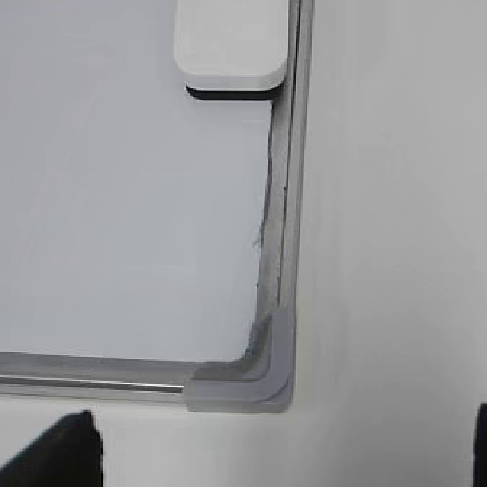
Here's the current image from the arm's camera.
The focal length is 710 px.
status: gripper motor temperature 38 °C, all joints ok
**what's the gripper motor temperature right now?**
38 °C

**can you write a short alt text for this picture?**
A corner of a framed whiteboard with a white eraser resting near its edge, on a pale surface.

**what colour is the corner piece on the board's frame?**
grey

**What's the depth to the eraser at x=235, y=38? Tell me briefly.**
The z-distance from the camera to the eraser at x=235, y=38 is 14.9 in.

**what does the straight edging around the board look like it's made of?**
metal, maybe aluminium

